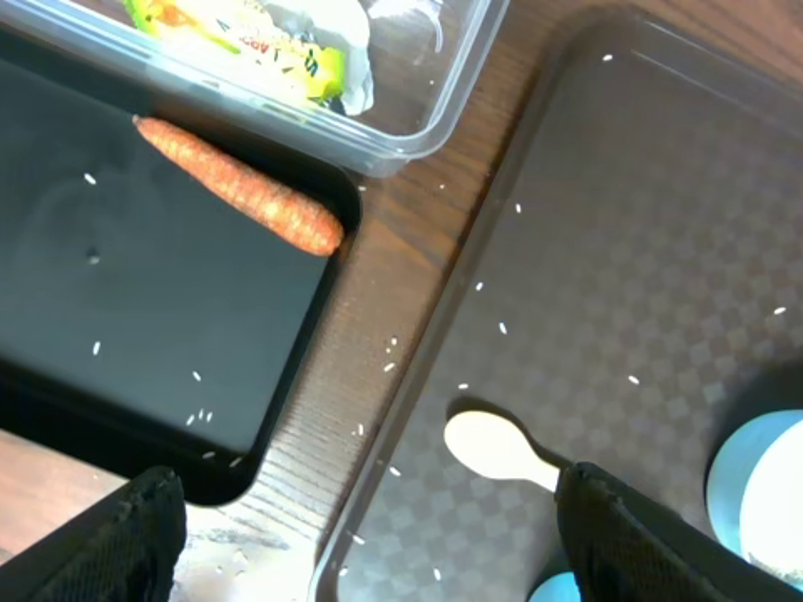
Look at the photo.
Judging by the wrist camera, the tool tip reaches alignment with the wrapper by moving up.
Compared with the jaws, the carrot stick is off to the left.
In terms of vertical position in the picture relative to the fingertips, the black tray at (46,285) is further up.
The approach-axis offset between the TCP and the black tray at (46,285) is 20.8 centimetres.
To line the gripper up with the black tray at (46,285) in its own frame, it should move 18.2 centimetres to the left and 5.4 centimetres down.
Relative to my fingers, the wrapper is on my left.
